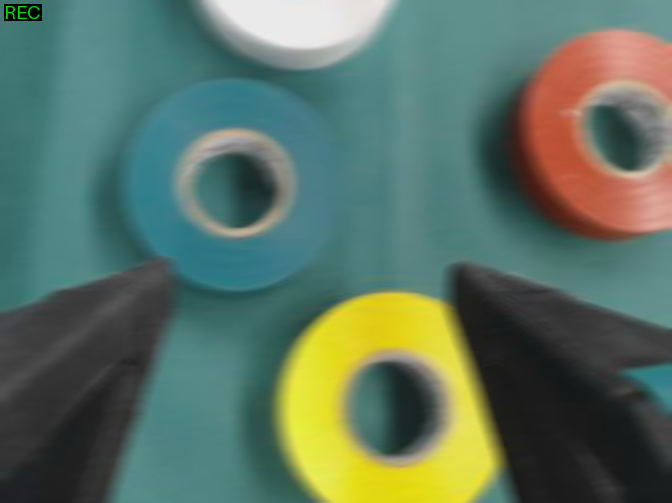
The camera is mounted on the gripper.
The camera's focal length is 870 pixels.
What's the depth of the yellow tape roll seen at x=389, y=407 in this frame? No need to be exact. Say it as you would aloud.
twelve inches
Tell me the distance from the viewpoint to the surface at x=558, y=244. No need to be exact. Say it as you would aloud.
twelve inches
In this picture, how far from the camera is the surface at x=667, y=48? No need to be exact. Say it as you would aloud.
thirteen inches
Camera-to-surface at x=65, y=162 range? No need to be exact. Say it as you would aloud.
eleven inches
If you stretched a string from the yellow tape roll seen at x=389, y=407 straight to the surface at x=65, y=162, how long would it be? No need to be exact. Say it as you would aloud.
five inches
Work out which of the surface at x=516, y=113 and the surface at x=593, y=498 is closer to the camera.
the surface at x=593, y=498
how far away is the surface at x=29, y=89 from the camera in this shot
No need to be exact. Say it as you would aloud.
twelve inches
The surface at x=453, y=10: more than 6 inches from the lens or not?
yep
